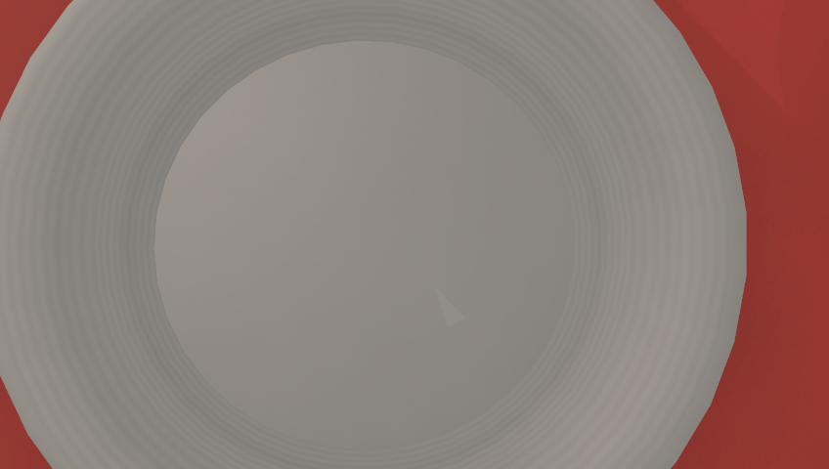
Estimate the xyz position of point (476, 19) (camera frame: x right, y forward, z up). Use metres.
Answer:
(0.014, 0.376, 0.047)

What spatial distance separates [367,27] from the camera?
378 millimetres

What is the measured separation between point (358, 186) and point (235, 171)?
0.088 ft

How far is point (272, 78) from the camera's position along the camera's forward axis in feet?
1.24

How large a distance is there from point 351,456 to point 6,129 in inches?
3.93

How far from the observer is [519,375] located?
0.36 meters

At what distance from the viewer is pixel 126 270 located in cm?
36.4

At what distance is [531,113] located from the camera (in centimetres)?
37.5

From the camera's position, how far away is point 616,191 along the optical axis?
0.37m

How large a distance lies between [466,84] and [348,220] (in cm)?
4.0

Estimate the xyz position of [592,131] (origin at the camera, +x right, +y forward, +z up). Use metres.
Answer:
(0.038, 0.370, 0.022)

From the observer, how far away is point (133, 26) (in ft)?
1.22

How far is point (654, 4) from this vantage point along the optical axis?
1.211 ft

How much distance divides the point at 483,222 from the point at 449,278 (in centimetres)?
1.4

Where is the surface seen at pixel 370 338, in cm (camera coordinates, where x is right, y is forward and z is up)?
(-0.9, 36.4, -2.2)

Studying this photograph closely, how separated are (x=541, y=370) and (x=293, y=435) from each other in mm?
53

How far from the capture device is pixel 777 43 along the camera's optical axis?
384mm

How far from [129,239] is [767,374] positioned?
139mm
